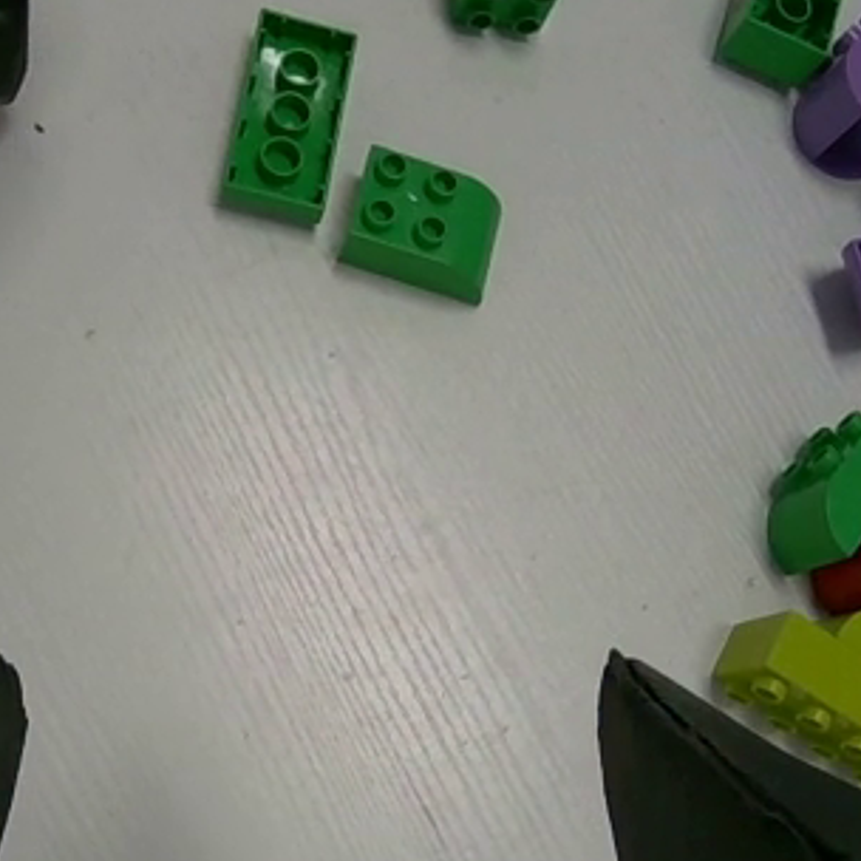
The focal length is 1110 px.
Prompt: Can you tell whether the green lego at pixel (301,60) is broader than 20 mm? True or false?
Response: True

